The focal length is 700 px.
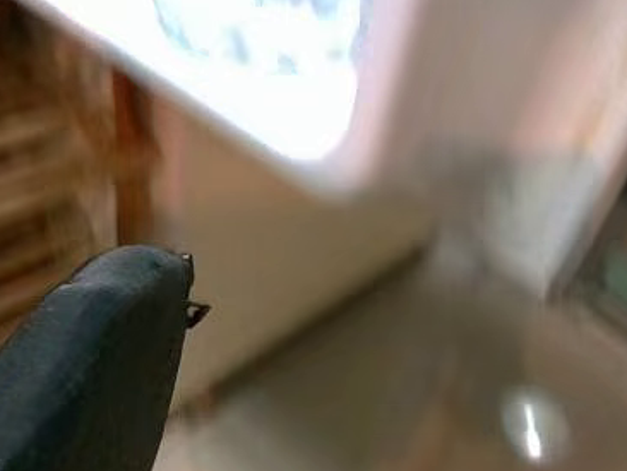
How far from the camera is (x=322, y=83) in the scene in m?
0.179

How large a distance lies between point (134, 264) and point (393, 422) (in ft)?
2.806

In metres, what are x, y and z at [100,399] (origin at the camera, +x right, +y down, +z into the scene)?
(-0.021, 0.016, 0.070)

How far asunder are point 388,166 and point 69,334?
0.131m

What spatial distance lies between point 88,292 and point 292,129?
0.395 feet

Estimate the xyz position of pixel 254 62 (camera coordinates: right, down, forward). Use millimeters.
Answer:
(-16, -49, 195)

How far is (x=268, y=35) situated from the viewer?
0.623 feet

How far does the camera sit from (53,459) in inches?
2.48

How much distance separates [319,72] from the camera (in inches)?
7.07

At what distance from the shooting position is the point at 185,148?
0.576 metres

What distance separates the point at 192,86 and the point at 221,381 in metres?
0.717

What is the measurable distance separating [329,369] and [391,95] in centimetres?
80.0

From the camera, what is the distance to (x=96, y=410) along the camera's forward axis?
0.070 metres

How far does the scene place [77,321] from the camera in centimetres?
7.2

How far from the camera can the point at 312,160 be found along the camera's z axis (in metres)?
0.190

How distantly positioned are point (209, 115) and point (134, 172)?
1.279 feet

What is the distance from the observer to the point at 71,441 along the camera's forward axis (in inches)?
2.57

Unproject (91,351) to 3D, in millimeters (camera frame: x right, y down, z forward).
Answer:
(-21, 11, 69)
